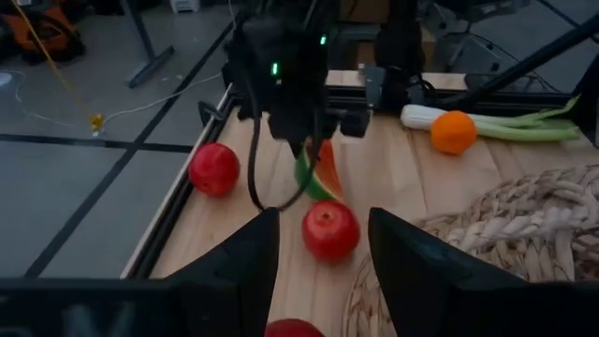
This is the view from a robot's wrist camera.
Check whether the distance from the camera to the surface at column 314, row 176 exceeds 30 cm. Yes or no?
yes
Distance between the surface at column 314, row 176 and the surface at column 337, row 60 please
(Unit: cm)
approx. 224.1 cm
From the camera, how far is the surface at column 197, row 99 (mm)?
approx. 2406 mm
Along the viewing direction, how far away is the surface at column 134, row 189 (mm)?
approx. 1704 mm
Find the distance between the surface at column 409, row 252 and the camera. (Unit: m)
approx. 0.076 m
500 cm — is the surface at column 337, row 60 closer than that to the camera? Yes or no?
yes
